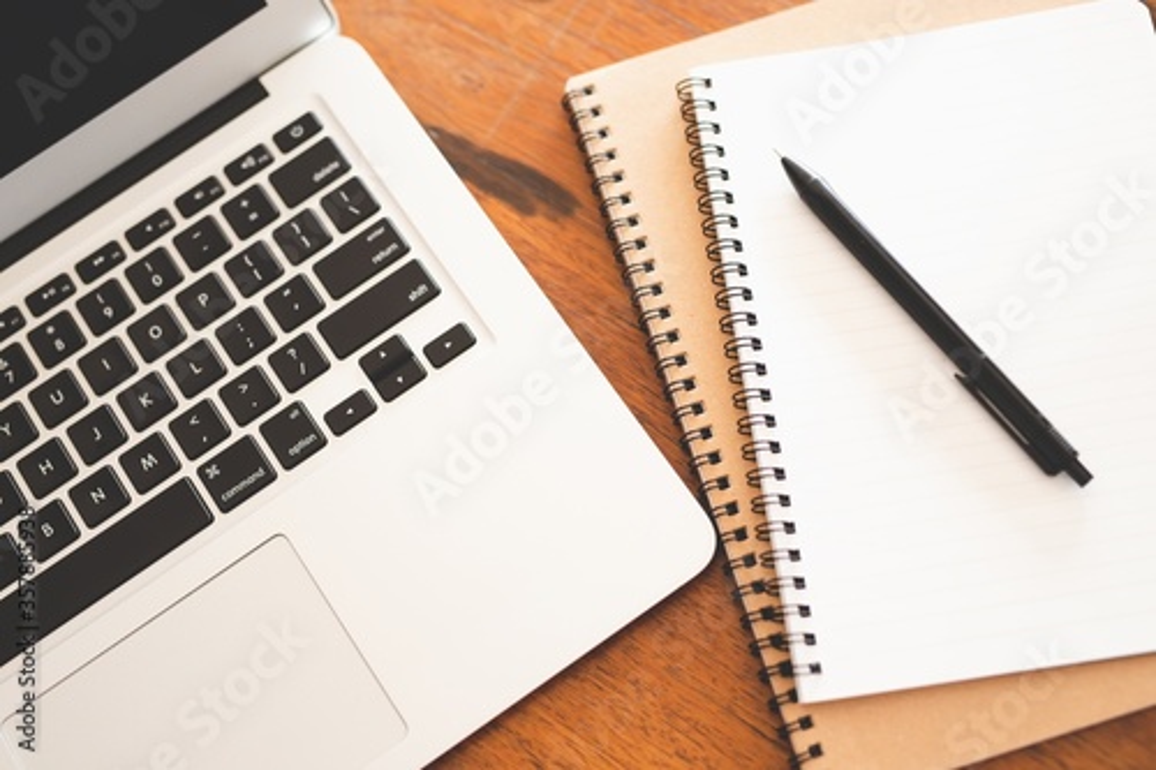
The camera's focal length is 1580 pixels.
Measured side to side, is the black pen located at <942, 331> larger than 20 millimetres? (yes/no)

No.

What does the notebook spiral binding located at <646, 294> measure across? I need it in millimetres.

10 millimetres.

Measure the keyboard key located at <380, 308> for me, longest side. I need it in millimetres.

39 millimetres.

From the image, estimate how long the black pen located at <942, 331> really is. I need it in millimetres.

144 millimetres.

